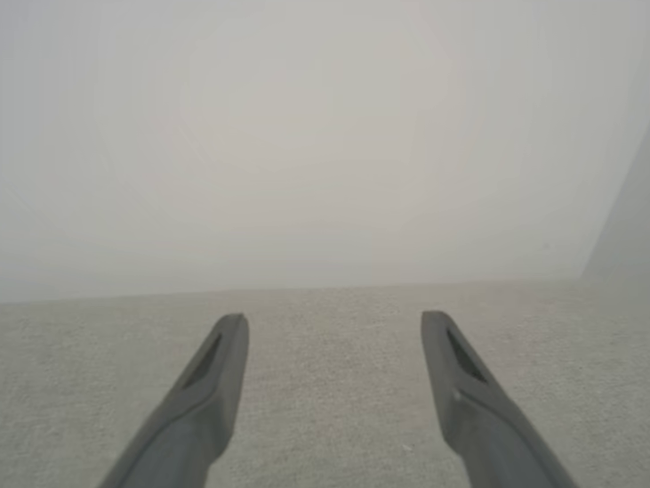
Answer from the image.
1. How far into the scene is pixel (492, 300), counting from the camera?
It's about 367 millimeters away.
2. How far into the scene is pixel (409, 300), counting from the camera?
It's about 356 millimeters away.
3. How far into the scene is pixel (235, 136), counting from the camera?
It's about 491 millimeters away.
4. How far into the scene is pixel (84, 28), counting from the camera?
It's about 420 millimeters away.
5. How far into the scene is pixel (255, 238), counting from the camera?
It's about 545 millimeters away.
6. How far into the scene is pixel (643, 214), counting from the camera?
It's about 677 millimeters away.
